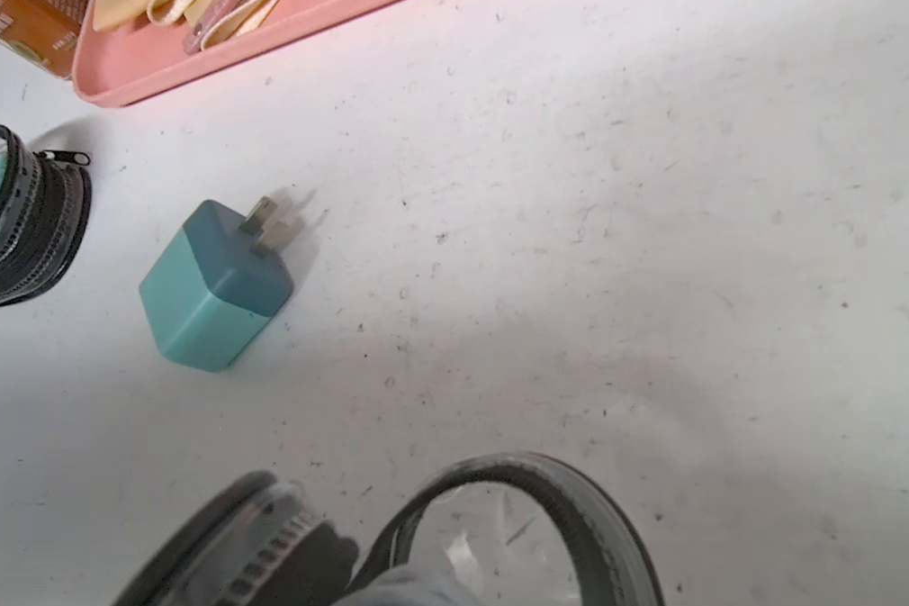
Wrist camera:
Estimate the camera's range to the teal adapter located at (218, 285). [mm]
209 mm
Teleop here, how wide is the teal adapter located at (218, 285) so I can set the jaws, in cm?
4.5 cm
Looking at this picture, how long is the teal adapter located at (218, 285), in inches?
2.8 in
